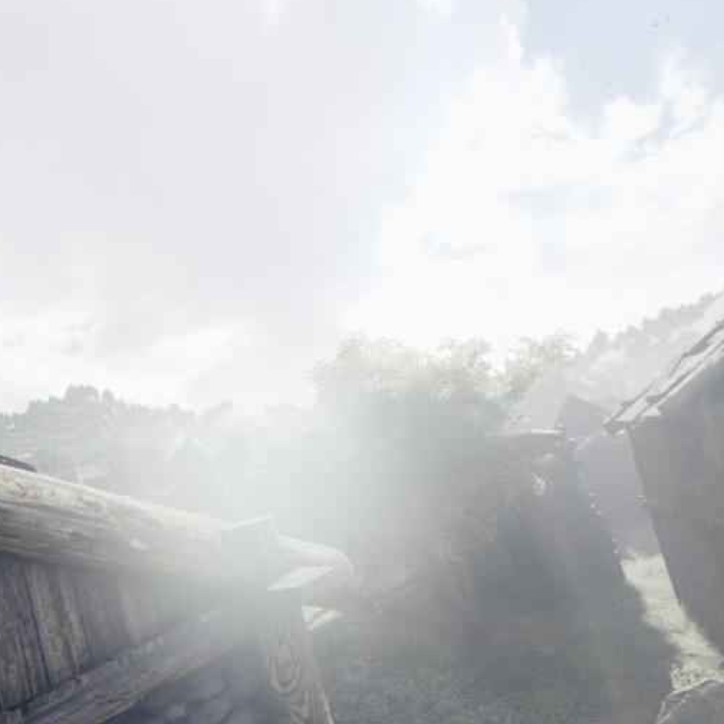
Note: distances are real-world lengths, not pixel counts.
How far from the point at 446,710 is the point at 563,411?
2986cm

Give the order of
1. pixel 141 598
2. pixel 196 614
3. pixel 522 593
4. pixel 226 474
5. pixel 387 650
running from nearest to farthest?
pixel 141 598, pixel 196 614, pixel 387 650, pixel 522 593, pixel 226 474

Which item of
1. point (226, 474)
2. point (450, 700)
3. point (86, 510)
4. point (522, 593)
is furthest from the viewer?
point (226, 474)

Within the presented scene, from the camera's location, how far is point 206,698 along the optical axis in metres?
3.23

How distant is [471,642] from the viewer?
15833 millimetres

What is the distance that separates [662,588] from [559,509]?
515 cm

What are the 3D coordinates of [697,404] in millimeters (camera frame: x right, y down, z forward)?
(8407, 1105, 11570)

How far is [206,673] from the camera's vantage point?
3.30 metres

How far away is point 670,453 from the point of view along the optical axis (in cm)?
1341

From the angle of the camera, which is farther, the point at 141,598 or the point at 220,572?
the point at 220,572

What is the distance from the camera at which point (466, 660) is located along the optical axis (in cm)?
1466

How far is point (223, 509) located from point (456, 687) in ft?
82.3

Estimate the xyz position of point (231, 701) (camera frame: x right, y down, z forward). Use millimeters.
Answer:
(-966, 2532, 3356)

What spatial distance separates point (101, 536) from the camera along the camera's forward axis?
117 inches

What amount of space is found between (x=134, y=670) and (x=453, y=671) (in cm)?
1418

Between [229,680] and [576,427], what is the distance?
130ft

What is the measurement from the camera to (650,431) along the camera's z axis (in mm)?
14702

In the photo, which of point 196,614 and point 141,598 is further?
point 196,614

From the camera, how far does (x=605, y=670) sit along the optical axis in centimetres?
1230

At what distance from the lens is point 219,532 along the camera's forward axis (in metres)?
3.64

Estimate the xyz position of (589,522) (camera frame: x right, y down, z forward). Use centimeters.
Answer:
(1031, 734, 2078)

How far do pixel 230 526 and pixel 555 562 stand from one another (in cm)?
1868

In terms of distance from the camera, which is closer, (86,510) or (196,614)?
(86,510)
